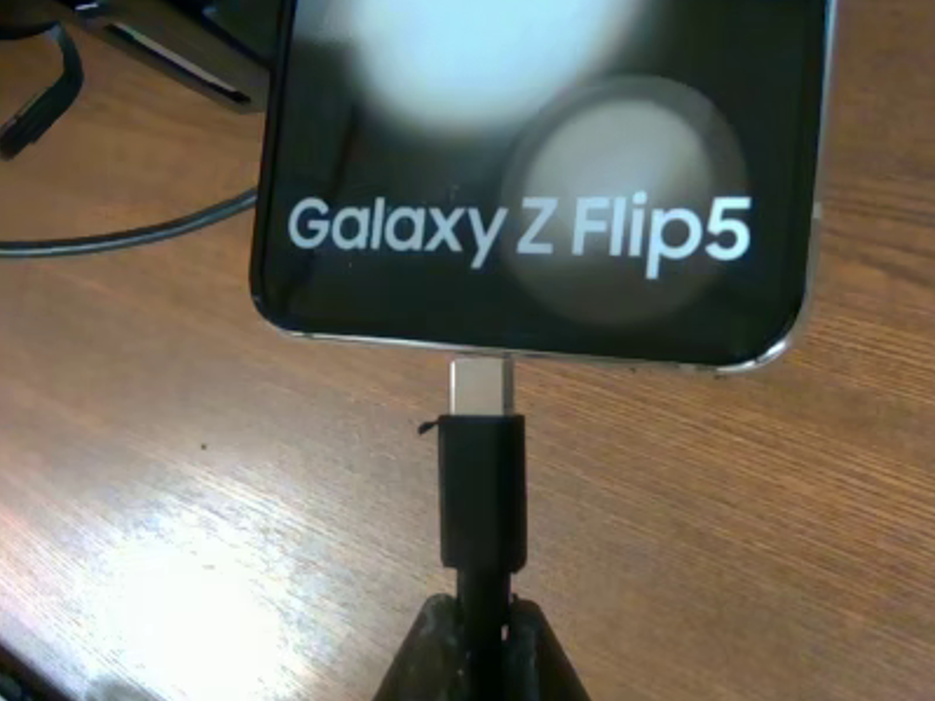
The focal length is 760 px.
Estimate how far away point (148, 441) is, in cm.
41.4
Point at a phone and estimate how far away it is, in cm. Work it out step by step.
Location: (544, 113)
Opposite edges: (270, 114), (819, 156)
Span in the image = √((819 − 270)² + (156 − 114)²) = 551 px
Physical span ≈ 6.7 cm
Depth = focal length × physical span ÷ span in the image = 760 × 6.7 ÷ 551 = 9.2 cm
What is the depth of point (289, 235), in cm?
9.8
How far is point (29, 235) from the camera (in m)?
0.489
